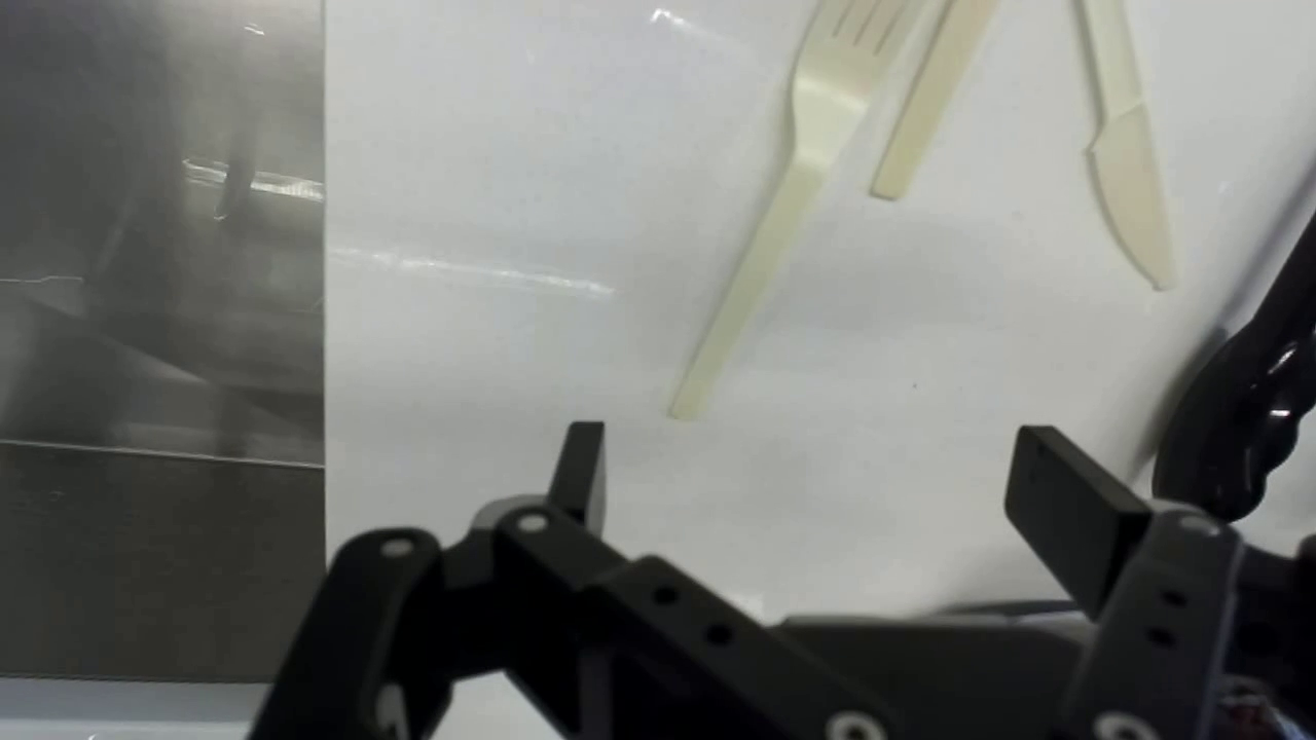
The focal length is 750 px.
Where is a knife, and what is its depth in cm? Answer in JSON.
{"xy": [1132, 185], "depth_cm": 22.6}
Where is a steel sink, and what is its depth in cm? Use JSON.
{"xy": [166, 575], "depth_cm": 33.4}
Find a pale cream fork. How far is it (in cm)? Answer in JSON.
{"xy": [768, 246], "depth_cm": 22.0}
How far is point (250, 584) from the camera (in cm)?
33.9
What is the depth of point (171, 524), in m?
0.361
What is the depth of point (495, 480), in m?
0.248
